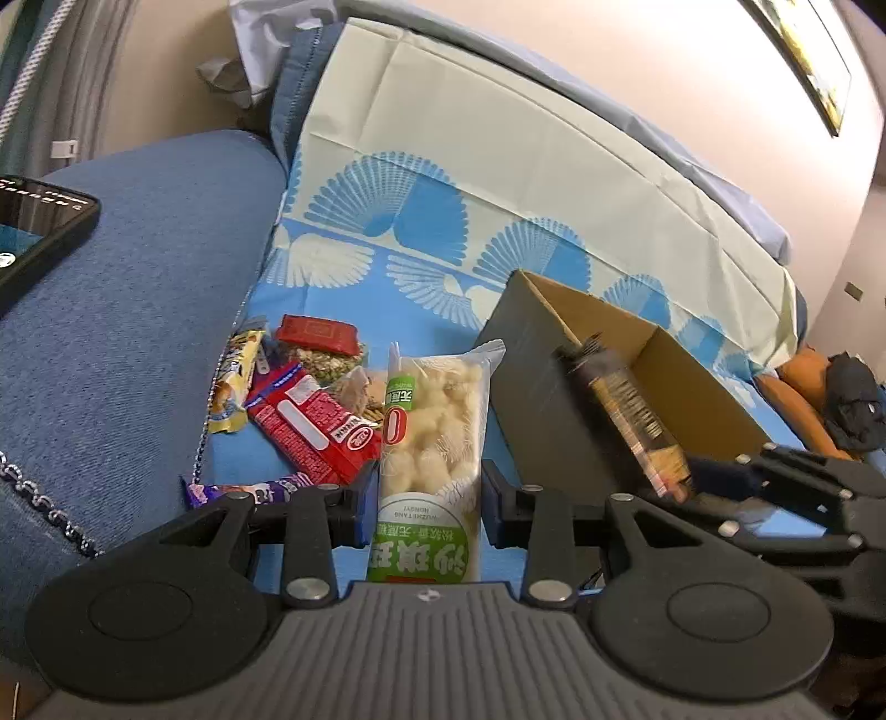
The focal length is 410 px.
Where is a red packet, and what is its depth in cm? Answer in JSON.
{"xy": [324, 438], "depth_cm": 28.3}
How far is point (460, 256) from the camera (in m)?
0.704
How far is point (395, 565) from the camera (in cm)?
12.0
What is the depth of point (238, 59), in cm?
47.5
